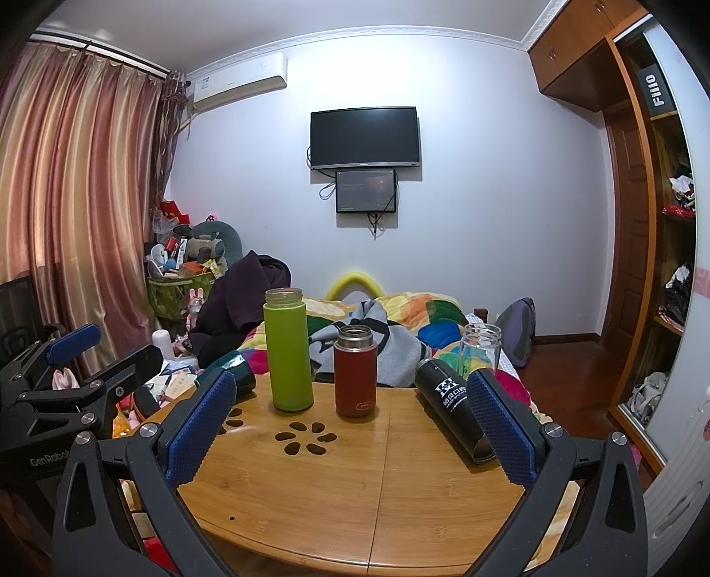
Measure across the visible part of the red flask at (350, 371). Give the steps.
True span ≈ 5.8 cm
Edges: (334, 371), (376, 371)
Apparent span = 376 − 334 = 42 px
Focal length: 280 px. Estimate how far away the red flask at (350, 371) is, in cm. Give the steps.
Depth = focal length × true span / apparent span = 280 × 5.8 / 42 = 38.7 cm
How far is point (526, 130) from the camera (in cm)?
144.8
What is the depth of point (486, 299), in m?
1.807
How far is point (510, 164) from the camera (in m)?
1.546
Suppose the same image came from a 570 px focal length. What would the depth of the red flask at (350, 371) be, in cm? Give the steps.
Depth = focal length × true span / apparent span = 570 × 5.8 / 42 = 78.7 cm
